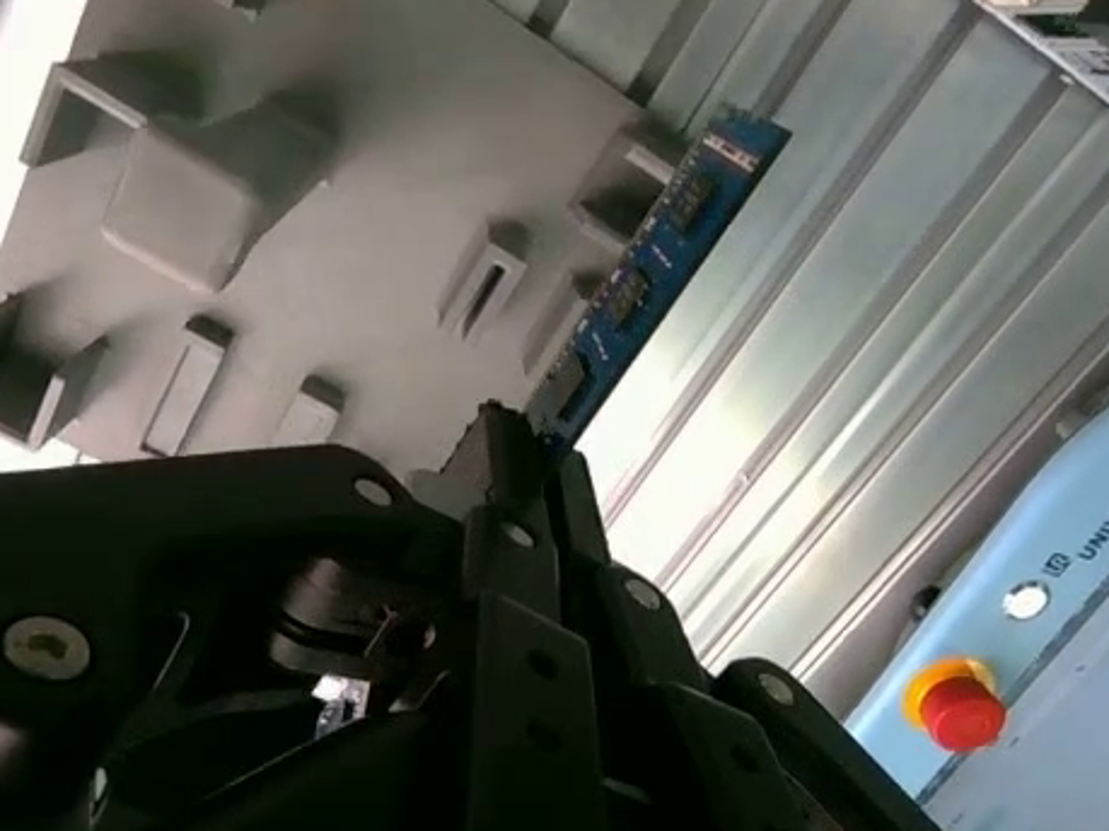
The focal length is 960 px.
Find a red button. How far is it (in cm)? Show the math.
Location: (965, 716)
Opposite edges: (925, 727), (998, 702)
Apparent size = sqrt((998 - 925)**2 + (727 - 702)**2) = 77 px
True size ~ 2.9 cm
Distance = focal length * true size / apparent size = 960 * 2.9 / 77 = 36.2 cm
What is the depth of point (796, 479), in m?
0.387
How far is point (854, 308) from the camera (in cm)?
35.1
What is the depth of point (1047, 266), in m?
0.341
